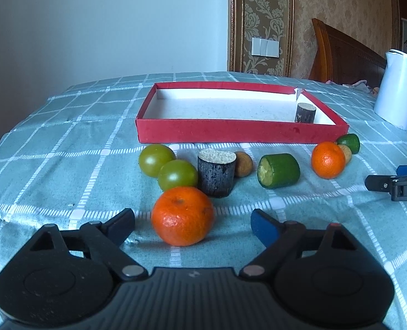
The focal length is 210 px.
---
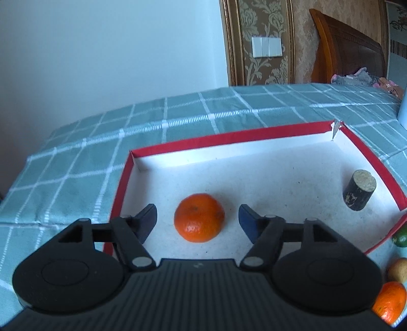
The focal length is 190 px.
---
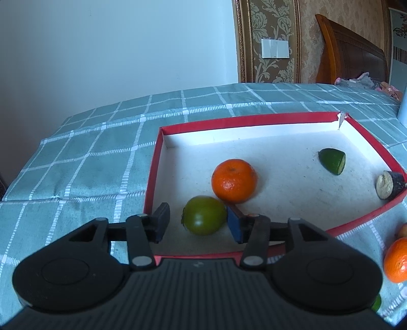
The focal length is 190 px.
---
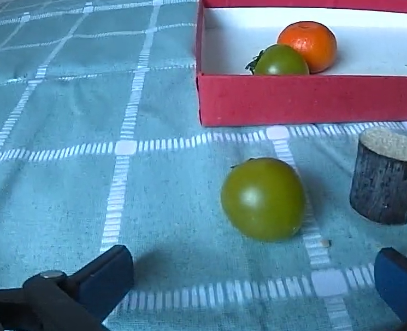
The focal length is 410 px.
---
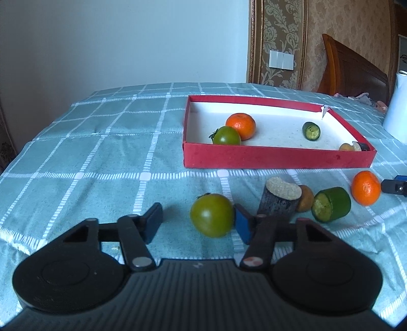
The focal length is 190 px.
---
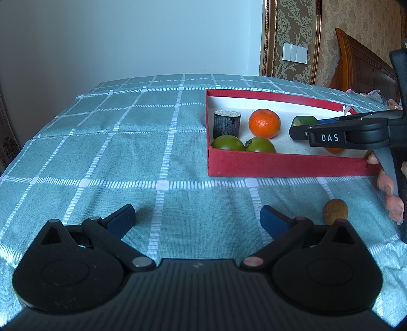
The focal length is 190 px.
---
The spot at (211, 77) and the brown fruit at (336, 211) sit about 52.8 cm from each other.
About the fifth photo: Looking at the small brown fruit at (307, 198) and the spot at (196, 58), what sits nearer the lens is the small brown fruit at (307, 198).
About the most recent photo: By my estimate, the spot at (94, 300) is 3.7 cm from the camera.
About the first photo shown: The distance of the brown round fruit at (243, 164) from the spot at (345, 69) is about 147.7 cm.
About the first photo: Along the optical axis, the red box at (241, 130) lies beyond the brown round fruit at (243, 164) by 5.3 cm.
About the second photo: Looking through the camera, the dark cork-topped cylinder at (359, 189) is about 14.2 cm away.
